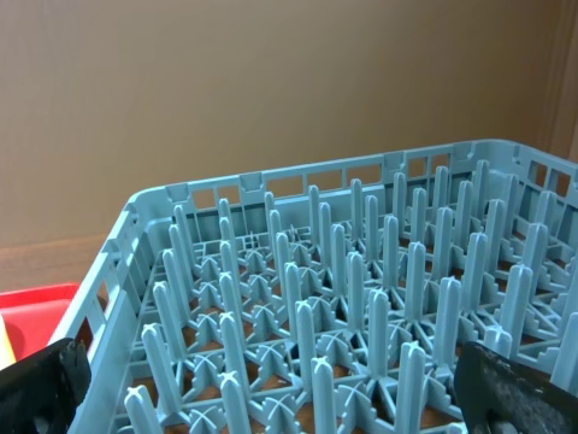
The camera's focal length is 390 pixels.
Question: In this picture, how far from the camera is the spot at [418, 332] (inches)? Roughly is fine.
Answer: Roughly 13 in from the viewpoint.

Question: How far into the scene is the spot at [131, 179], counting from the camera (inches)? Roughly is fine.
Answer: 23 in.

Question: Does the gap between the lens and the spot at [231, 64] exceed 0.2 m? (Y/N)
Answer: Y.

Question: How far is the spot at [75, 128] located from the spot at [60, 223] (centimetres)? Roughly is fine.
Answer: My estimate is 15 cm.

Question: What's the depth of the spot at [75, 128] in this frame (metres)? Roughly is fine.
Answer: Roughly 0.54 m.

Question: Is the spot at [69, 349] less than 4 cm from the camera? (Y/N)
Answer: N.

